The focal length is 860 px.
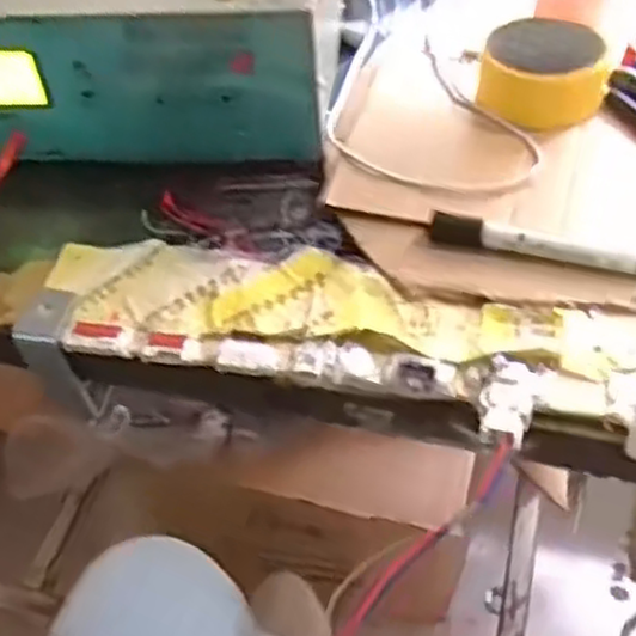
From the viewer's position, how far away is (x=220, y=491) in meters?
1.09

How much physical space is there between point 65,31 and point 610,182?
379mm

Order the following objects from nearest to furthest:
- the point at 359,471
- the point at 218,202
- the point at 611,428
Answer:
1. the point at 611,428
2. the point at 218,202
3. the point at 359,471

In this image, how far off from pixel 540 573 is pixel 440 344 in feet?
2.81

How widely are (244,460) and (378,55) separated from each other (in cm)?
40.0

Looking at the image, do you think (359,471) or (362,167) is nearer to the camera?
(362,167)

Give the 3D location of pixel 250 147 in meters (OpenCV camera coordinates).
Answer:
(-0.051, -0.128, 0.651)

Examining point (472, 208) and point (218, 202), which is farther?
point (218, 202)

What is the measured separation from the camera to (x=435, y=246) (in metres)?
0.55

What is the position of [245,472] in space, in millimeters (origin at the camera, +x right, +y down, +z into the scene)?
(-72, 153, 848)

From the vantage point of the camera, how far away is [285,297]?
1.736ft

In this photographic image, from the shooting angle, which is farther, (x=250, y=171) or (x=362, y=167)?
(x=250, y=171)

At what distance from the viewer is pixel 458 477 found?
0.82 meters

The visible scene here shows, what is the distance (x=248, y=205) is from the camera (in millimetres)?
621

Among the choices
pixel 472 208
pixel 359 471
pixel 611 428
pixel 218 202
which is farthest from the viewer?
pixel 359 471

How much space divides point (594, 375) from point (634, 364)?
23 mm

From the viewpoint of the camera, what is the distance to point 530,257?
1.748 ft

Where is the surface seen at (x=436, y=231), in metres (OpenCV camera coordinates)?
(0.074, -0.054, 0.541)

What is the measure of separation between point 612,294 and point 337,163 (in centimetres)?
20.9

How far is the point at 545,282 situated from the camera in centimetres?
51.8

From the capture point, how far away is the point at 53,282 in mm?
562

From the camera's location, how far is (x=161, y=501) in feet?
3.65

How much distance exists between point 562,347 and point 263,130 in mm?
274
